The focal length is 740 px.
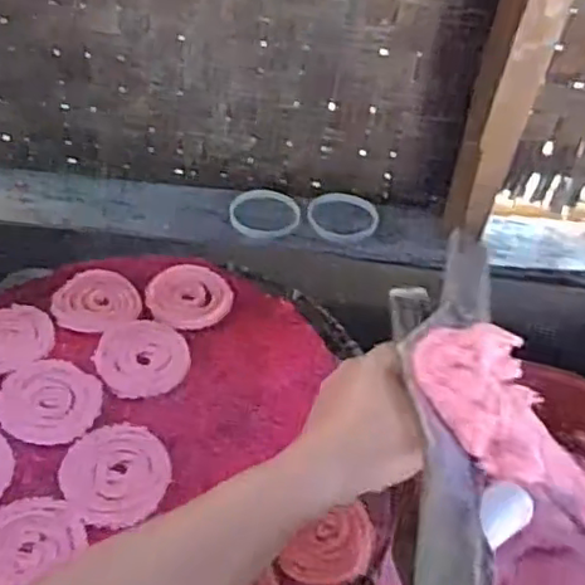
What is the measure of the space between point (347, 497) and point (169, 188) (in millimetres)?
693

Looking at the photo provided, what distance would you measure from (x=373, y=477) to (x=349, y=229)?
0.601 metres

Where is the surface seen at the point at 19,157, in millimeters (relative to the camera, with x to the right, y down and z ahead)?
(-363, -179, 963)

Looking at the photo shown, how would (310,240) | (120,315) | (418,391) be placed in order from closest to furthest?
(418,391) → (120,315) → (310,240)

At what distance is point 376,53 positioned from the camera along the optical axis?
84.2 cm

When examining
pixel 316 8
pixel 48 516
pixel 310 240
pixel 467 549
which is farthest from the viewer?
pixel 310 240

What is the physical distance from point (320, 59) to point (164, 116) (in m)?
0.207

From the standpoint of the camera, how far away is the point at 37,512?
50.8cm

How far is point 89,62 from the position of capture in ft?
2.828

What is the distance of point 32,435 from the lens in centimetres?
55.2

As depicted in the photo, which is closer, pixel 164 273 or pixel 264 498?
pixel 264 498

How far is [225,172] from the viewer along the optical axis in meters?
0.975

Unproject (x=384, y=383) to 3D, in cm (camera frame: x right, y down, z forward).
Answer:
(4.9, 4.9, 39.8)

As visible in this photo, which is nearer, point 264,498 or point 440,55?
point 264,498

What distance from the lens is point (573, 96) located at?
2.919 ft

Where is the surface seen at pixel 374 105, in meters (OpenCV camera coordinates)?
(0.097, -0.225, 0.896)

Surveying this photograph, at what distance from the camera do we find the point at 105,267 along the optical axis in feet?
2.281

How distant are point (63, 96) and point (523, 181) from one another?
601 millimetres

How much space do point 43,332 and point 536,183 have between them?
672 mm

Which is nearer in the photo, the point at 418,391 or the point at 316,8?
the point at 418,391

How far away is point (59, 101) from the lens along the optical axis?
905mm

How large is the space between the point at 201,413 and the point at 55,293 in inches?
7.36

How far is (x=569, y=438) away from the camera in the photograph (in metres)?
0.798
